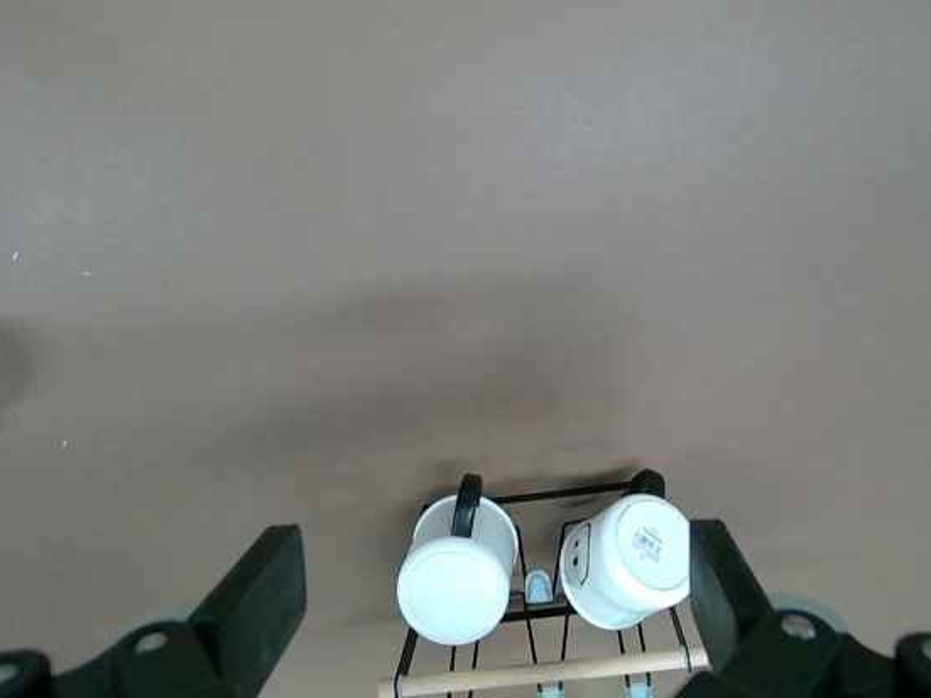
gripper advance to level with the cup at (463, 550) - 31.7 centimeters
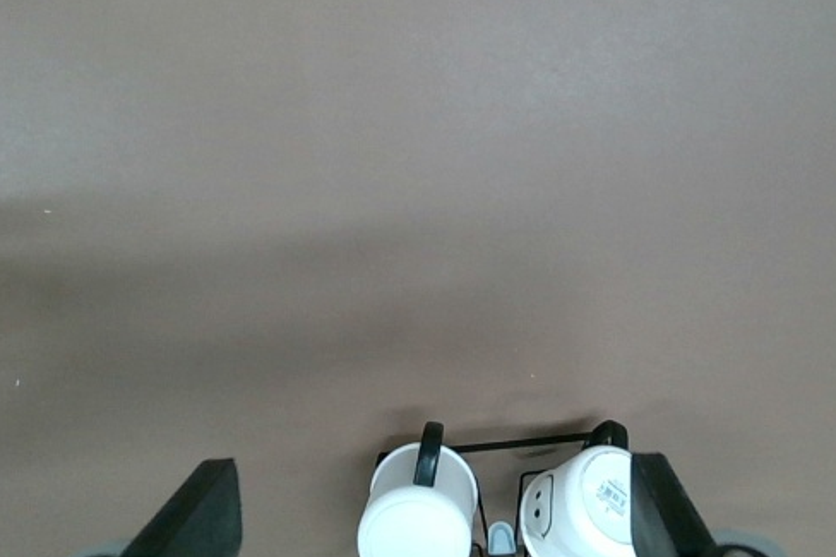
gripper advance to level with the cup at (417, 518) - 31.1 centimeters
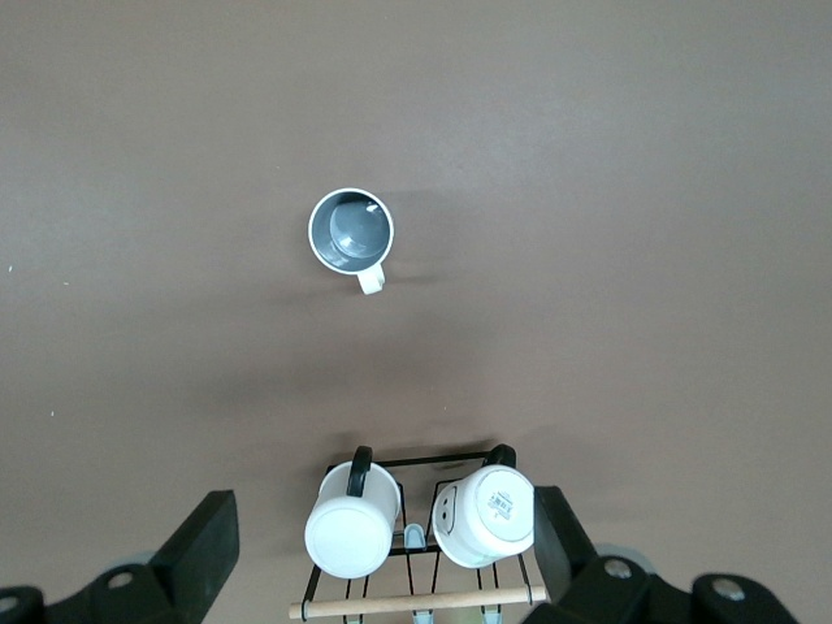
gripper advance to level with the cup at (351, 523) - 30.7 centimeters
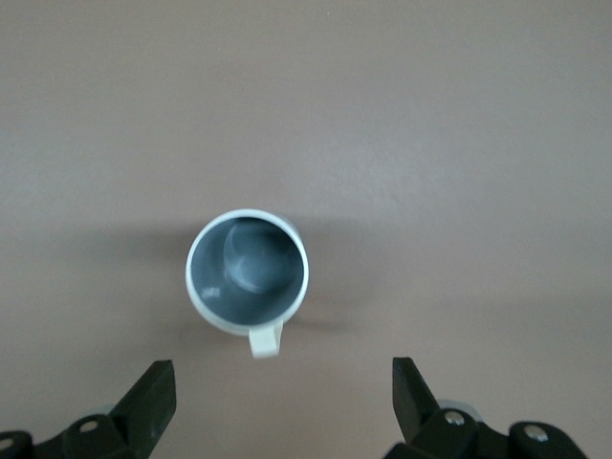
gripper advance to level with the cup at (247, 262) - 17.4 centimeters
